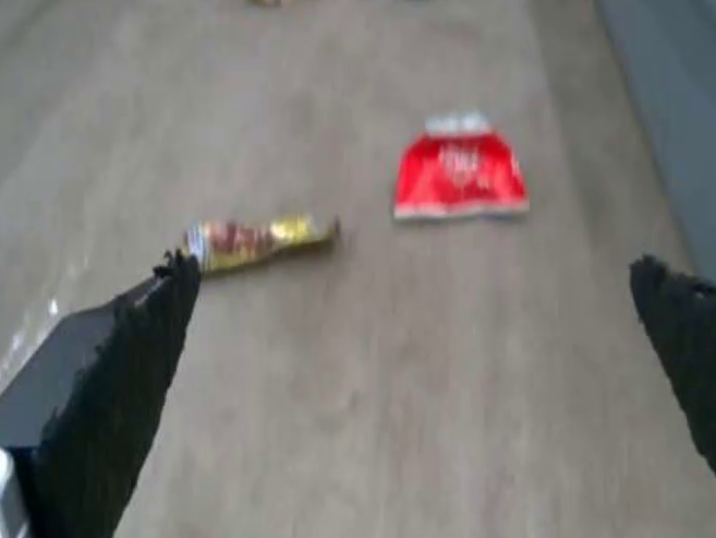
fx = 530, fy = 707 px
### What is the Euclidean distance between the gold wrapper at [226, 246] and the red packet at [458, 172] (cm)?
About 28.5 centimeters.

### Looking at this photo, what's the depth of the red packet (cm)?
64.7 centimeters.

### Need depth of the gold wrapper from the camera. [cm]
It's roughly 61.7 centimeters from the lens.

